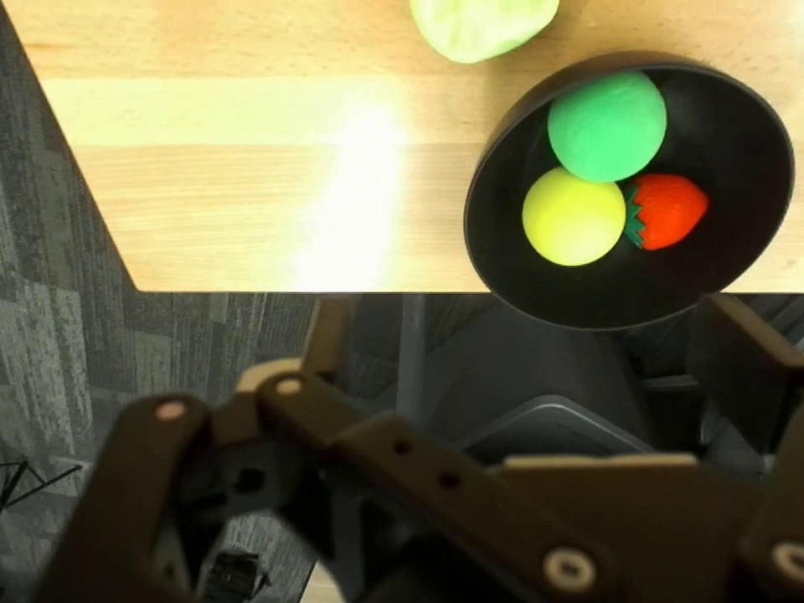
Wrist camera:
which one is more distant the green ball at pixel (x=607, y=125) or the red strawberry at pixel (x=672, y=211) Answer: The red strawberry.
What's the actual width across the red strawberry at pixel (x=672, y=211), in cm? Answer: 4.1cm.
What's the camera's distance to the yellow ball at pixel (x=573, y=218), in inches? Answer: 13.2in.
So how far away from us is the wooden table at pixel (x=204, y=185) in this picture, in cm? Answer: 39.6cm.
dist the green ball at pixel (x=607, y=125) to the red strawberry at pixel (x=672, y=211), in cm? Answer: 8.4cm.
